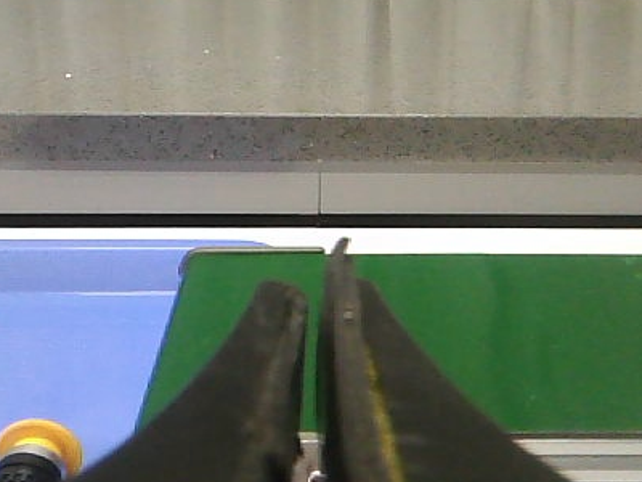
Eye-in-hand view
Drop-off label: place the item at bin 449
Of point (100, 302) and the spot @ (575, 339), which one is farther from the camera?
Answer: point (100, 302)
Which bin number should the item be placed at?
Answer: The item should be placed at bin 449.
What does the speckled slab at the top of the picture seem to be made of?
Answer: It seems to be made of stone or a stone-like material.
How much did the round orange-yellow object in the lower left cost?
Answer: The photo can't show what it cost, so I can't tell.
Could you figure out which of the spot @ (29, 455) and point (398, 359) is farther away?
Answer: the spot @ (29, 455)
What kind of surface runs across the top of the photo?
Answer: It is a greyish-beige speckled surface that looks like a countertop.
